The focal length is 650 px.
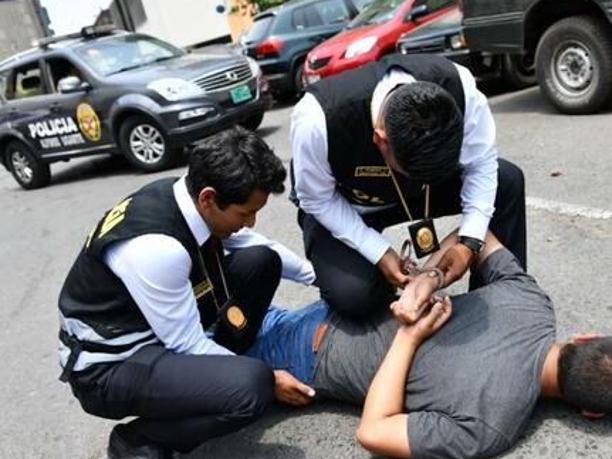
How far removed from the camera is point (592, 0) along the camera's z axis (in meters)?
4.99

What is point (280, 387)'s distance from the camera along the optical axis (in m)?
2.20

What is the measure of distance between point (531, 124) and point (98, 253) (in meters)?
4.68

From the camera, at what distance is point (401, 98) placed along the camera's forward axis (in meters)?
1.89

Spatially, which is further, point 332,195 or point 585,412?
point 332,195

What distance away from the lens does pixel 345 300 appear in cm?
236

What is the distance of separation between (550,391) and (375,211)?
1023 millimetres

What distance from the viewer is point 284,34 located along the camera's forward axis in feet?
34.4

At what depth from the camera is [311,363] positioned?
7.72ft

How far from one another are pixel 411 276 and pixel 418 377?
15.9 inches

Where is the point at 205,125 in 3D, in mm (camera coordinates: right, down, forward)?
(-1109, -1146, 7263)

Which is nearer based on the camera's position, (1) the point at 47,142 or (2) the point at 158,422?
(2) the point at 158,422

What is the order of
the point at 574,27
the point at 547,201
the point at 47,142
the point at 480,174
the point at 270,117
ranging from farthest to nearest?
the point at 270,117 → the point at 47,142 → the point at 574,27 → the point at 547,201 → the point at 480,174

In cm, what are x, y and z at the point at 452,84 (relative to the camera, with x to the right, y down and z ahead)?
(51, -51, 225)

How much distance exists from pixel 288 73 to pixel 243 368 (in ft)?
29.5

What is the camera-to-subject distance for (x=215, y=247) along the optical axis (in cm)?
230

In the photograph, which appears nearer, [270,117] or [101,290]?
[101,290]

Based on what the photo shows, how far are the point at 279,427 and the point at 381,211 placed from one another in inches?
37.3

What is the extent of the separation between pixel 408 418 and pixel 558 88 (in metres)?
4.49

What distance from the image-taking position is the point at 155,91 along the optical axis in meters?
7.26

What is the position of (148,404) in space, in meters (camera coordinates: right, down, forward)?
(-0.51, 0.56, 2.11)

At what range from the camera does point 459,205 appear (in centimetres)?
264

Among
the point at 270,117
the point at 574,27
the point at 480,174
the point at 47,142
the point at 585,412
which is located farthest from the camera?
the point at 270,117
